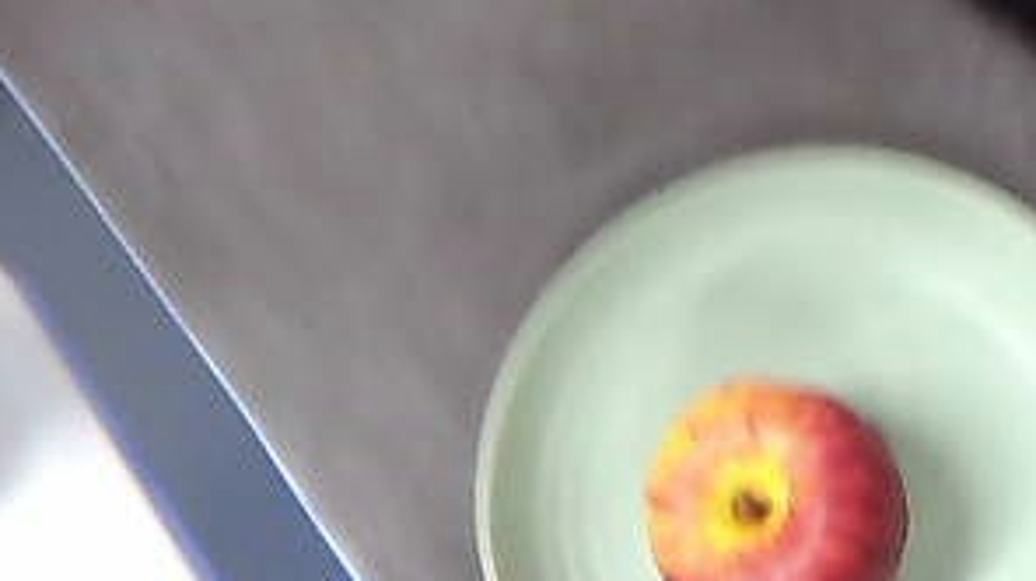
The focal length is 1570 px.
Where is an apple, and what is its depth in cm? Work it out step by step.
Pixel: (771, 491)
Opposite edges: (649, 509), (904, 509)
Span in pixels = 904 - 649 = 255 px
Actual span: about 6.8 cm
Distance = focal length * actual span / span in pixels = 1570 * 6.8 / 255 = 41.9 cm
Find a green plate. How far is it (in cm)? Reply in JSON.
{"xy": [866, 274], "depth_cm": 48.6}
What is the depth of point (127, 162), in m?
0.53
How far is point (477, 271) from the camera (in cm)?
50.9
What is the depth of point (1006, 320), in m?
0.47
